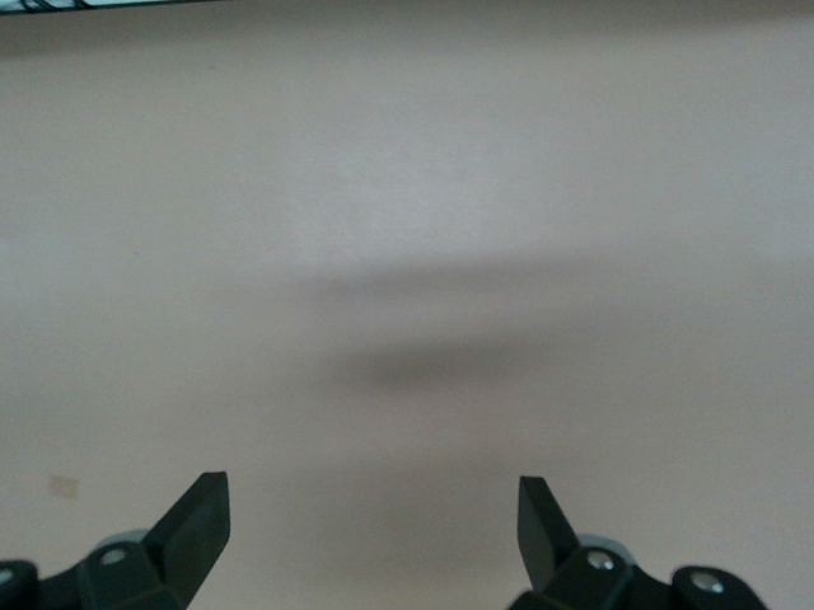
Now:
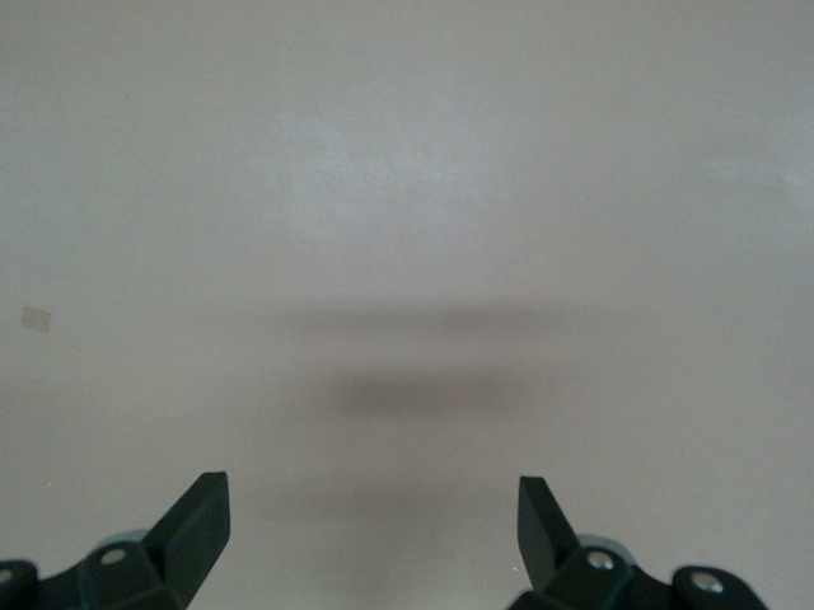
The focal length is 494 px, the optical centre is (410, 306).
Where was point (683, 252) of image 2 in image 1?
[752, 360]
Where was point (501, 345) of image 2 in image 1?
[556, 476]
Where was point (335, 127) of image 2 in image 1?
[356, 264]
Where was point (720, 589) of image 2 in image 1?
on the gripper
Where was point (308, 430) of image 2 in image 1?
[353, 579]
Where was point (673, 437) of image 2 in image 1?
[757, 560]
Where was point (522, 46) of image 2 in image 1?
[553, 158]
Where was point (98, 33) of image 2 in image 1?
[100, 192]
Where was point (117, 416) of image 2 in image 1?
hidden
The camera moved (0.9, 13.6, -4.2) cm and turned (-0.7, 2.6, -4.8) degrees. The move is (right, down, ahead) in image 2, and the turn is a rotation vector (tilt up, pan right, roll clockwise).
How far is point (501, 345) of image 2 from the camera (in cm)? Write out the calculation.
Match in image 1: (556, 476)
Lens distortion: small
Without the rotation = (556, 476) rotated by (0.7, -2.6, 4.8) degrees = (517, 478)
Parallax in y = 478 - 345 = 133 px
Pixels from centre = 478 - 306 = 172 px
Depth = (focal length × move down - pixels from centre × move ahead) / parallax = (494 × 13.6 - 172 × (-4.2)) / 133 = (6718.4 - (-722.4)) / 133 = 7440.8 / 133 = 55.9 cm
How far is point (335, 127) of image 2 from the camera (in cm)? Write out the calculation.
Match in image 1: (356, 264)
Lens distortion: small
Without the rotation = (356, 264) rotated by (0.7, -2.6, 4.8) degrees = (337, 252)
Parallax in y = 252 - 127 = 125 px
Pixels from centre = 252 - 306 = -54 px
Depth = (focal length × move down - pixels from centre × move ahead) / parallax = (494 × 13.6 - (-54) × (-4.2)) / 125 = (6718.4 - 226.8) / 125 = 6491.6 / 125 = 51.9 cm
